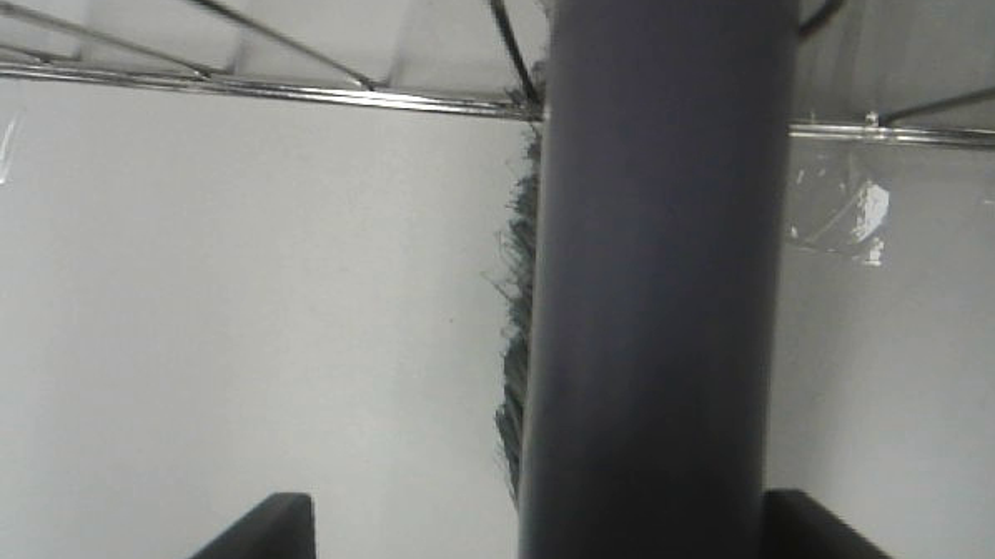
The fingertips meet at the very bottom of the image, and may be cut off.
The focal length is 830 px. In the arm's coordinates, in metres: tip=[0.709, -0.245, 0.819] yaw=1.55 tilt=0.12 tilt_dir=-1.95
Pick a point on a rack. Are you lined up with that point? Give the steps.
Rack: pixel (178, 74)
Going straight down, the gripper lands at: (534, 552)
Offset right in the picture ≈ -0.095 m
Offset up in the picture ≈ 0.061 m
Picture right, in the arm's axes = (cos(yaw), sin(yaw)) = (cos(1.55), sin(1.55)) = (0.021, 1.000)
Picture up, in the arm's axes = (-sin(yaw), cos(yaw)) = (-1.000, 0.021)
Move = offset right * picture right + offset up * picture up = -0.095 * (0.021, 1.000) + 0.061 * (-1.000, 0.021) = (-0.063, -0.094) m
Target = tip + move = (0.709, -0.245) + (-0.063, -0.094) = (0.646, -0.339) m
Length of the move = sqrt((-0.063)^2 + (-0.094)^2) = 0.113 m
Lined up (within 0.02 m)? 0.113 >= 0.02, so no
